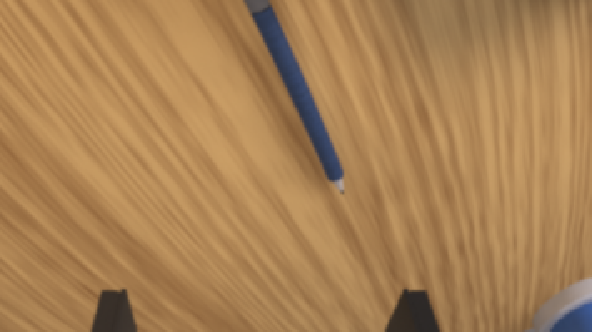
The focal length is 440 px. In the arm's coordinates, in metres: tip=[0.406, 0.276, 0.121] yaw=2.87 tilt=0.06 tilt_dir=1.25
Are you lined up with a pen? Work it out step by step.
Pen: pixel (292, 77)
Going straight down, the gripper lands at: (256, 108)
Gap right in the picture ~ 0.015 m
Gap up in the picture ~ 0.023 m
Picture right, in the arm's axes = (cos(yaw), sin(yaw)) = (cos(2.87), sin(2.87)) = (-0.963, 0.268)
Picture up, in the arm's axes = (-sin(yaw), cos(yaw)) = (-0.268, -0.963)
Move = gap right * picture right + gap up * picture up = 0.015 * (-0.963, 0.268) + 0.023 * (-0.268, -0.963) = (-0.021, -0.018) m
New position = tip + move = (0.406, 0.276) + (-0.021, -0.018) = (0.385, 0.258) m
Distance to move = sqrt((-0.021)**2 + (-0.018)**2) = 0.028 m
Lined up (within 0.02 m)? 0.028 >= 0.02, so no
